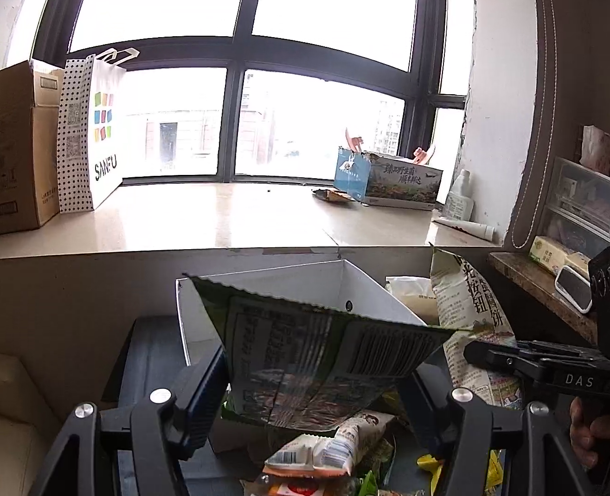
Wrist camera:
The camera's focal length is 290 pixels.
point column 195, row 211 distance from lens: 620 millimeters
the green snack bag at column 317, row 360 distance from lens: 80 millimeters
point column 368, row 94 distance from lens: 986 millimeters
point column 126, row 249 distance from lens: 408 millimeters
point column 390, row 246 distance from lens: 566 millimeters
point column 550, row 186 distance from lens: 658 millimeters
